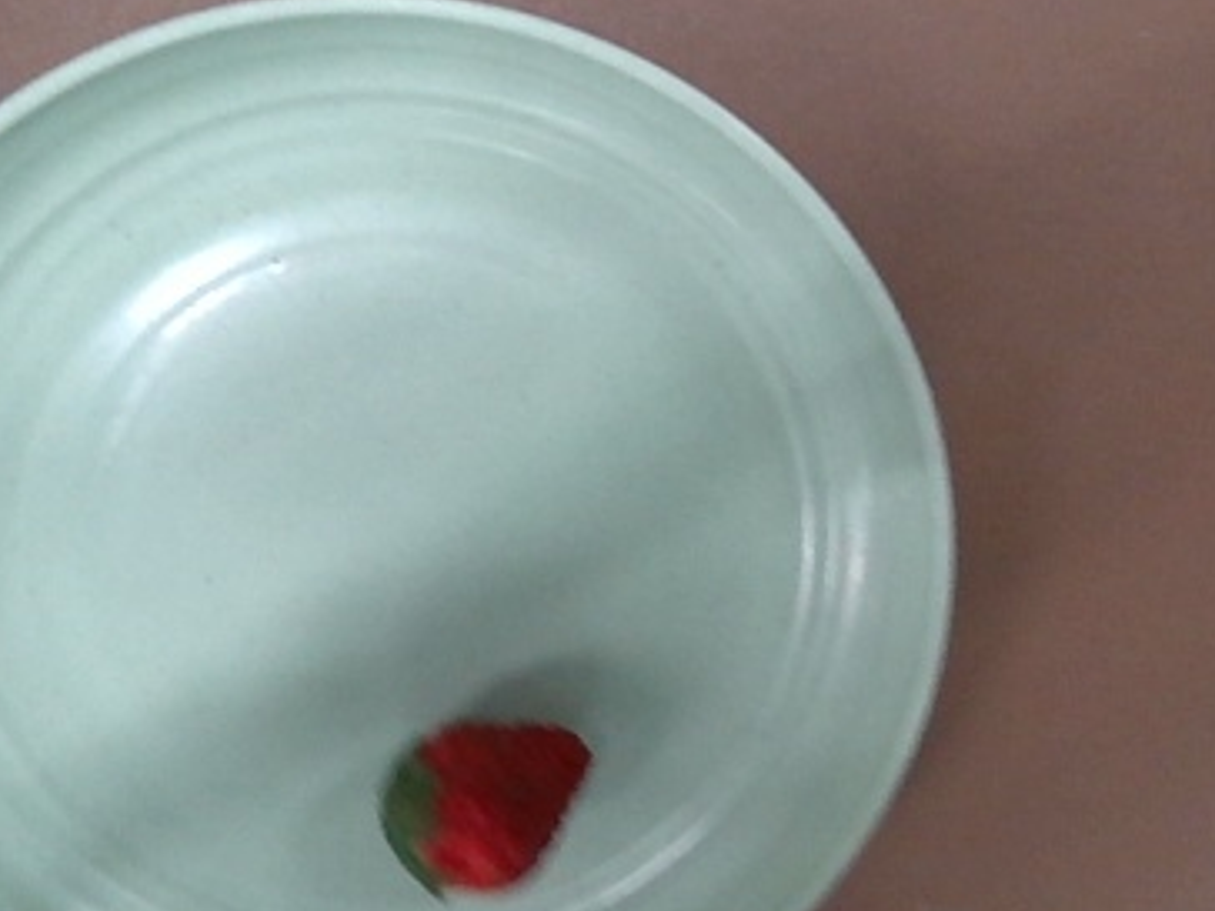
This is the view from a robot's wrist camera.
If you cut the picture in two and binned the half with the part of the mint-green plate at x=345, y=375, which half, right or left, did you bin?
left

Would a person facing the camera need to reach to their left to get the mint-green plate at x=345, y=375?
no

